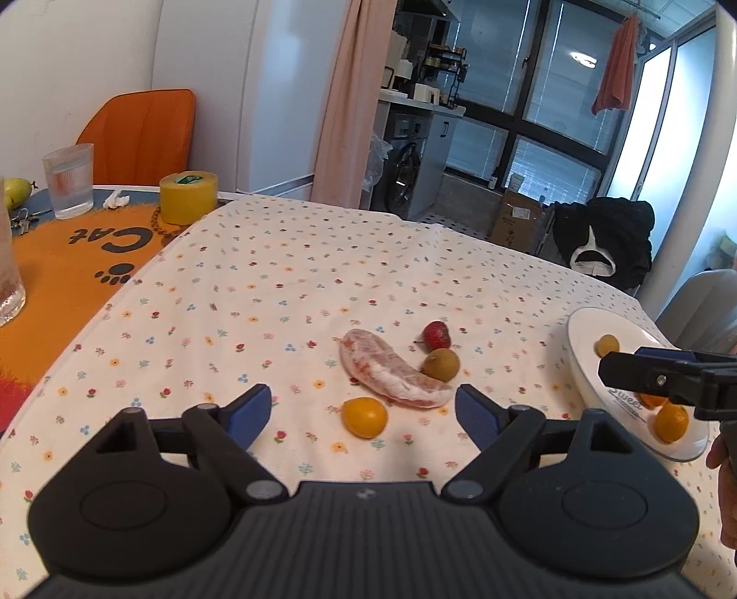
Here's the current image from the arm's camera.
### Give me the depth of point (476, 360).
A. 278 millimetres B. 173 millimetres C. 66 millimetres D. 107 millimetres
A

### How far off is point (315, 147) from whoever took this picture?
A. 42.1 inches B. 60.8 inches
A

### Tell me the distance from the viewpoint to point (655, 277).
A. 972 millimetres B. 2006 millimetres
A

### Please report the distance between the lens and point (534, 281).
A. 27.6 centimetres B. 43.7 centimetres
B

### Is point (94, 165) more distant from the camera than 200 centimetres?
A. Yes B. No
B

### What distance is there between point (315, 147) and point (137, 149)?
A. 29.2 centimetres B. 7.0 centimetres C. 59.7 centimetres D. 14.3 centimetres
C

